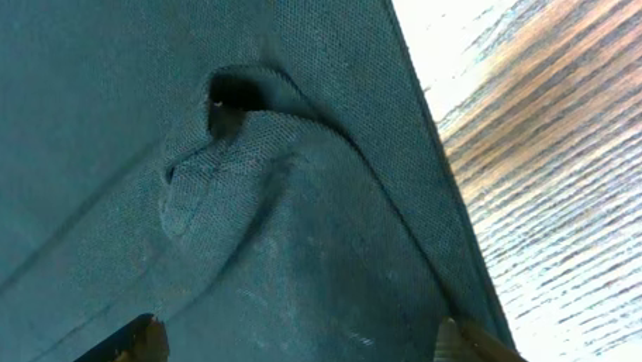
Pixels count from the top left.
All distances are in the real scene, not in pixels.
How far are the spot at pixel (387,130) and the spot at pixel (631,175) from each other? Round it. 6 centimeters
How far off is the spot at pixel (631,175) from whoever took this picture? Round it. 12 centimeters
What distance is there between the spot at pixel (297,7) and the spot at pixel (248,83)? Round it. 3 centimeters
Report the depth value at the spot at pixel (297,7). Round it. 13 centimeters
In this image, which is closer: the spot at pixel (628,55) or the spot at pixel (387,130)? the spot at pixel (628,55)
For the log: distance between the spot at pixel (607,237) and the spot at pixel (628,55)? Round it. 5 centimeters
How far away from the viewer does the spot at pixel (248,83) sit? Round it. 14 centimeters
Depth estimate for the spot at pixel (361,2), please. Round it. 12 centimeters
